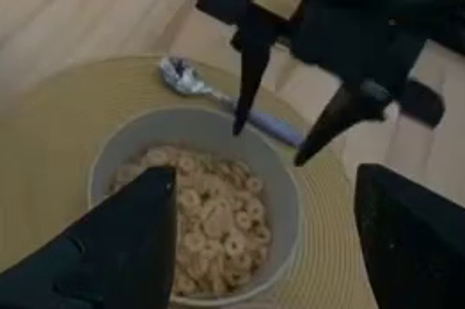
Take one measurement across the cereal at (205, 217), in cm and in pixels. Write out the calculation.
Physical size ≈ 13.1 cm
Edges: (163, 147), (246, 285)
Size in pixels = √((246 - 163)² + (285 - 147)²) = 161 px
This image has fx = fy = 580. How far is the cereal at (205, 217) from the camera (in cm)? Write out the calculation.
Depth = focal length × physical size / size in pixels = 580 × 13.1 / 161 = 47.2 cm
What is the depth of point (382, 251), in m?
0.092
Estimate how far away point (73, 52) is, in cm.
58.7
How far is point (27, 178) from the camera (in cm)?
48.7
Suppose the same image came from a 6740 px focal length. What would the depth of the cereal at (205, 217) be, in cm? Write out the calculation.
Depth = focal length × physical size / size in pixels = 6740 × 13.1 / 161 = 548.4 cm
